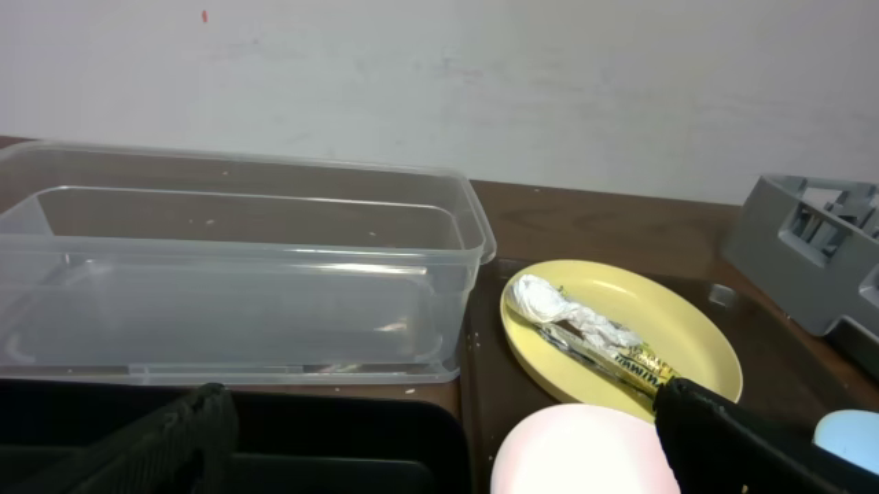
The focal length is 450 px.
From which side should air be blown at the dark brown serving tray seen at (794,391) to move it away from the photo's middle, right or left?
Answer: left
Which way should the camera pan to bring the yellow plate seen at (633,301) to the centre of the view, right or left?
Answer: right
